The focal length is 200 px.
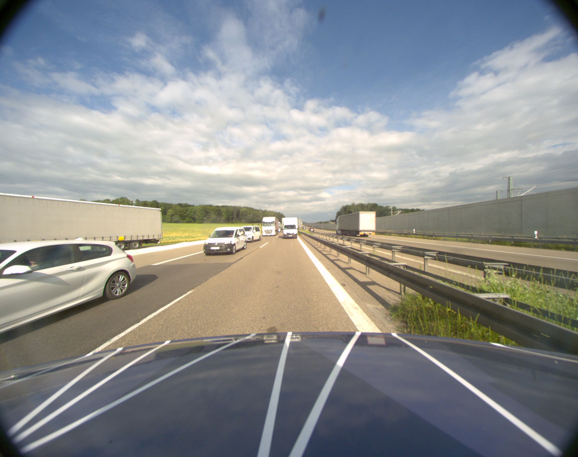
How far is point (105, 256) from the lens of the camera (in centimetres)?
469

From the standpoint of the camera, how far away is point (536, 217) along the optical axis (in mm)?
20532

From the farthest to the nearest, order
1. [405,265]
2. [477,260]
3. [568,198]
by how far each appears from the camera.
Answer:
[568,198], [477,260], [405,265]

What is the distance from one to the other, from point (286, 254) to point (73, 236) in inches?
607

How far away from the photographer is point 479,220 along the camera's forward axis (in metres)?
26.9

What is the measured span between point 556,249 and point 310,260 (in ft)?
63.8

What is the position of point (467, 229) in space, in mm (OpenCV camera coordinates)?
(25049, -216, 28710)

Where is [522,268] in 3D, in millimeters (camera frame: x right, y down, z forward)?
(9267, 1485, 8086)

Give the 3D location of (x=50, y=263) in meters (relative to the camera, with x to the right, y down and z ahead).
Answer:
(-4.42, 0.60, 3.75)

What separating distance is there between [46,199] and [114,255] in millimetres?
14562

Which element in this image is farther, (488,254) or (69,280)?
(488,254)

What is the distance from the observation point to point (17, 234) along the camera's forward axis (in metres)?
12.0

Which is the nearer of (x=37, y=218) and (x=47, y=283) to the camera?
(x=47, y=283)

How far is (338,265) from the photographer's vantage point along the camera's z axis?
861 centimetres

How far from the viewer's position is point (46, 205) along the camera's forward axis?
523 inches

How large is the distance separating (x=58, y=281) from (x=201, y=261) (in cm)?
753

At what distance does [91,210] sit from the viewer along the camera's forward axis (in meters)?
15.6

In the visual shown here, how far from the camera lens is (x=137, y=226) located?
62.5 ft

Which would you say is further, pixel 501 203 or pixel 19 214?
pixel 501 203

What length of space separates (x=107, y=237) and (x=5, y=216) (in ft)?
17.5

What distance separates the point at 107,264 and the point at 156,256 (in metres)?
10.5

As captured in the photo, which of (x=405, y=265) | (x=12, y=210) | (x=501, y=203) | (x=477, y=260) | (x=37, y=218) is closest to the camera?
(x=405, y=265)

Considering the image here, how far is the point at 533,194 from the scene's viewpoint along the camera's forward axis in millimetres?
20776
